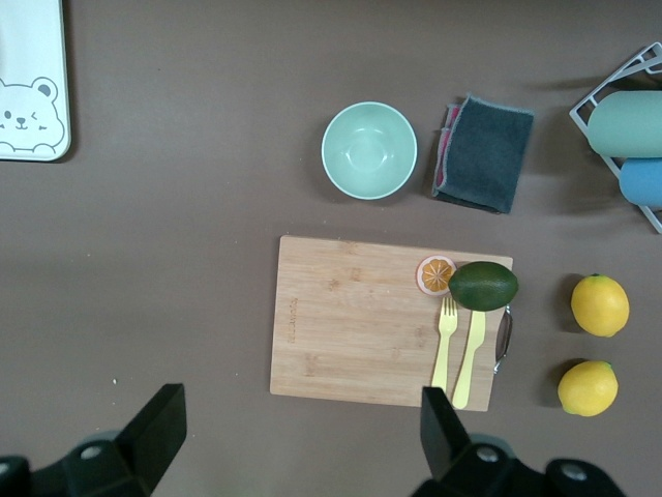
can u tell if the cutting board at (357, 335) is left or right of gripper
Right.
How far does the hand need to go straight ahead to be even with the cutting board at (357, 335)?
406 mm.
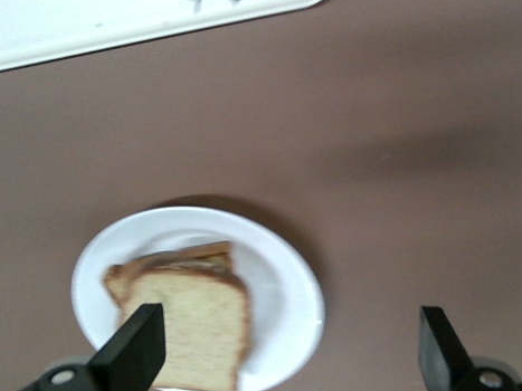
can u tell if the white plate at (288, 305) is left or right of gripper
Left.
How far does the hand need to go straight ahead to be even with the white plate at (288, 305)?
237 mm.
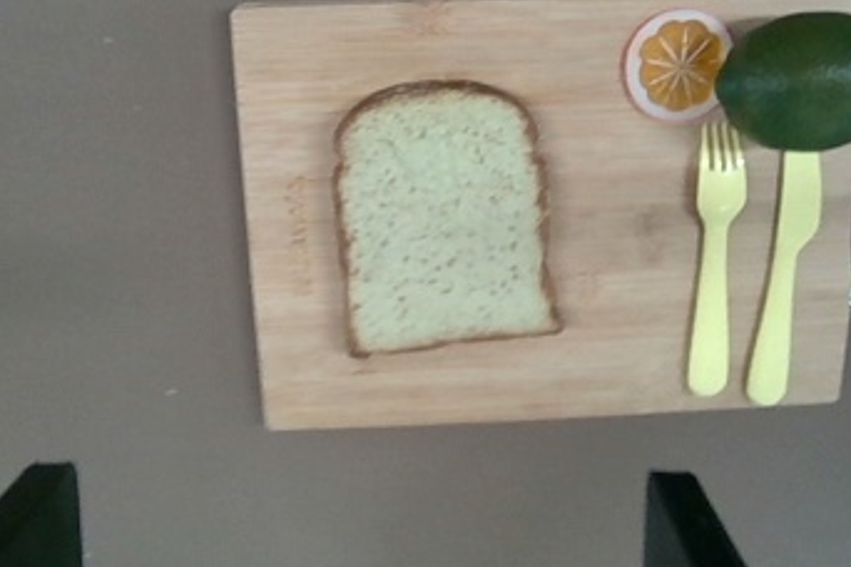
can u tell if the cutting board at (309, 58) is left or right of gripper
Left.
How far does the hand need to go straight ahead to be even with the bread slice at (441, 202)?
334 mm.
